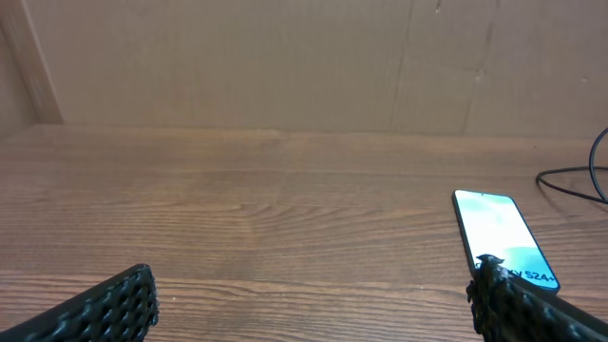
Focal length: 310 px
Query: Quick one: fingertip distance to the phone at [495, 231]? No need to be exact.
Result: 34 cm
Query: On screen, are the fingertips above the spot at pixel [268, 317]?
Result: yes
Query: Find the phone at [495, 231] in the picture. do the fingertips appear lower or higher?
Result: lower
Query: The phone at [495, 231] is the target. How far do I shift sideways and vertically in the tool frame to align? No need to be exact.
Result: right: 22 cm, down: 14 cm
